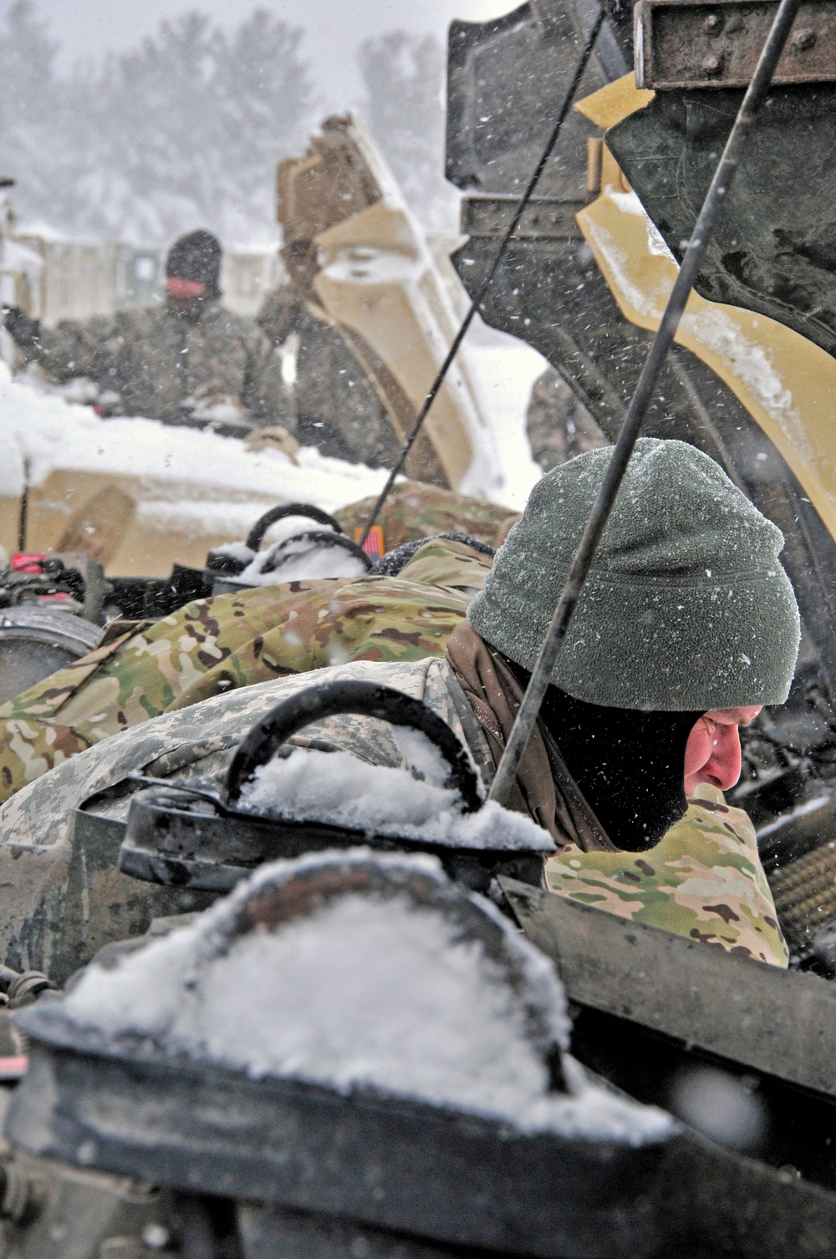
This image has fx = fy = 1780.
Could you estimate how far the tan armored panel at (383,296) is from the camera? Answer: 460.0 cm
